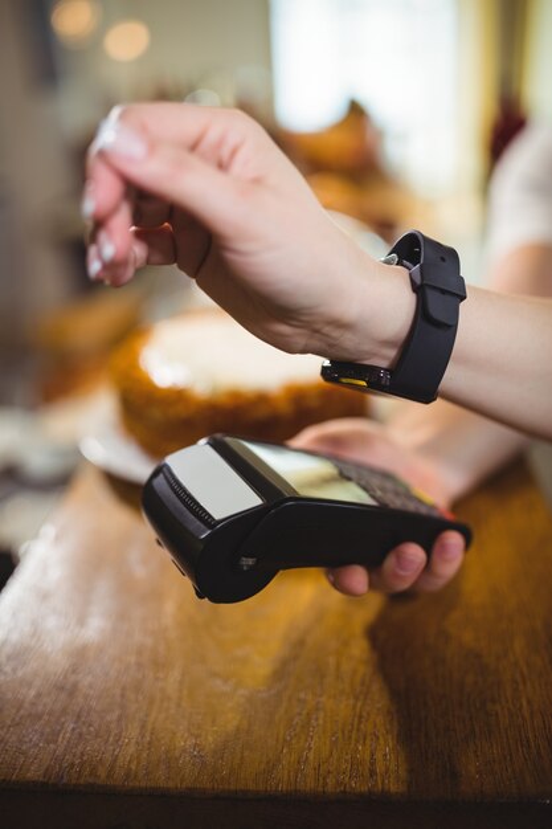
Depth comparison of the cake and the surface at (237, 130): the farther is the cake.
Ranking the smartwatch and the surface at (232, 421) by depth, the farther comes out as the surface at (232, 421).
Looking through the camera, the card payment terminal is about 51.0 centimeters away.
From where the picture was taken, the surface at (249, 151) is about 46.9 centimeters away.
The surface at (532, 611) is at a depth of 59.1 centimeters.
